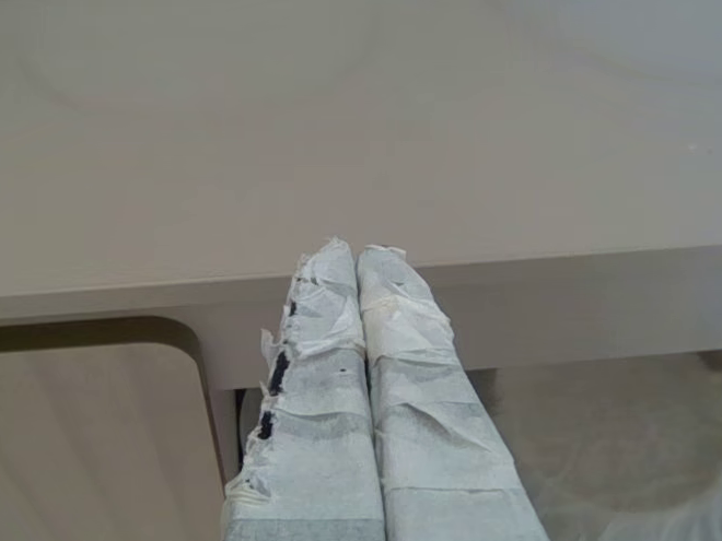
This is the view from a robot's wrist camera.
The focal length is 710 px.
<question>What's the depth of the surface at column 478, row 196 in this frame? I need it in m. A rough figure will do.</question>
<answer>0.33 meters</answer>
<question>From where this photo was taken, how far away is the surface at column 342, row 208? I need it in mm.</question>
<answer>318 millimeters</answer>
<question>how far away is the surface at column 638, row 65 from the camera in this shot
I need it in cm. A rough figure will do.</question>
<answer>41 centimeters</answer>
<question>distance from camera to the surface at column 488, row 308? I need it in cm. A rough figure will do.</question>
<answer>31 centimeters</answer>
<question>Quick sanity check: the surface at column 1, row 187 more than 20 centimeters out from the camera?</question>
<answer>yep</answer>
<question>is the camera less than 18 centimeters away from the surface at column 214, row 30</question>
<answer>nope</answer>
